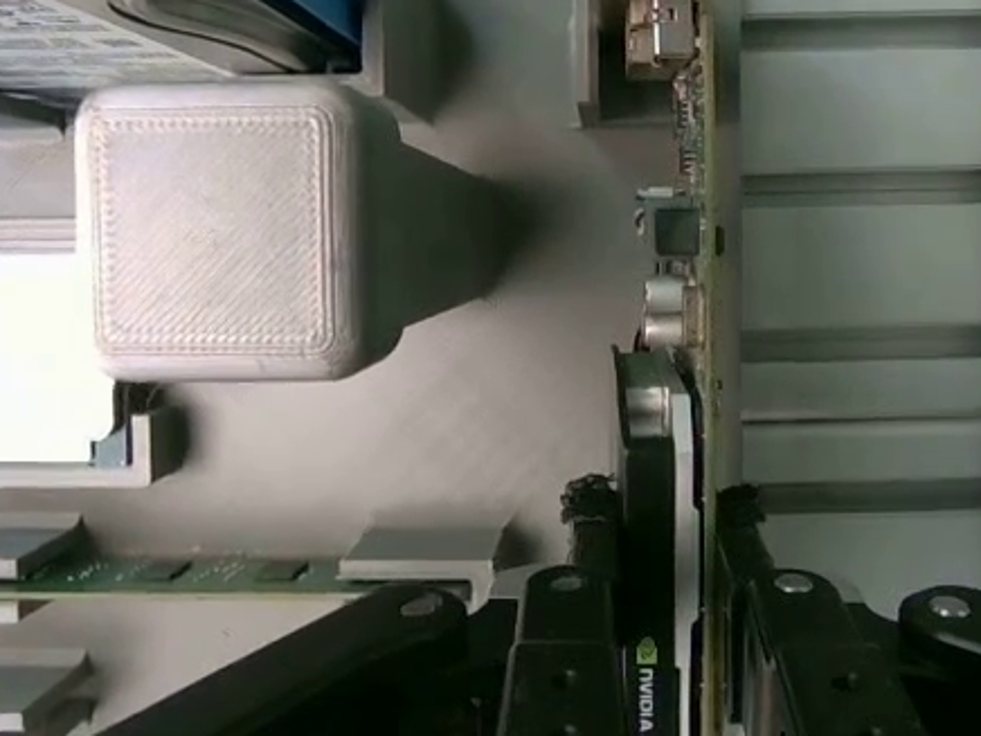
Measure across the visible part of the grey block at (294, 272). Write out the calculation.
Physical size ≈ 2.8 cm
Endpoints: (284, 80), (301, 382)
Apparent size = √((301 − 284)² + (382 − 80)²) = 302 px
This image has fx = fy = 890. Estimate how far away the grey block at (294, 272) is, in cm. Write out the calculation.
Distance = focal length × physical size ÷ apparent size = 890 × 2.8 ÷ 302 = 8.3 cm
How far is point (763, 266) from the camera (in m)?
0.23
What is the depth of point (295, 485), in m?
0.22
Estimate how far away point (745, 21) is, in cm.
22.5
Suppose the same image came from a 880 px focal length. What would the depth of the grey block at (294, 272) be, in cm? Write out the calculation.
Distance = focal length × physical size ÷ apparent size = 880 × 2.8 ÷ 302 = 8.2 cm
